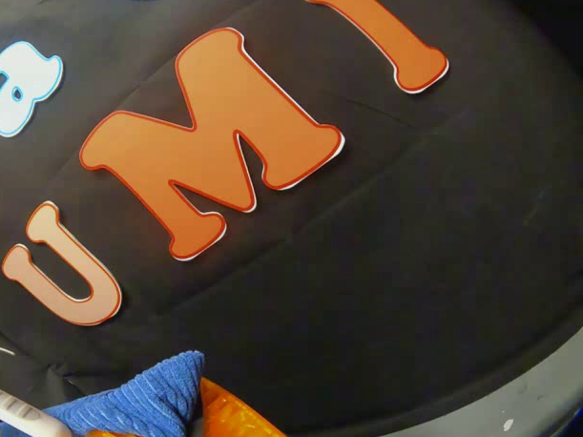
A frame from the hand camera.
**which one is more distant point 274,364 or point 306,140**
Point 274,364

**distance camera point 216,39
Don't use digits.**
Forty-one centimetres

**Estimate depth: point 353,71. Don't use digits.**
Forty-four centimetres

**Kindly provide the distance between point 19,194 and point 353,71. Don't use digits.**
Sixty-eight centimetres

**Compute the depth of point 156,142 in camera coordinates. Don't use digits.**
Forty-four centimetres

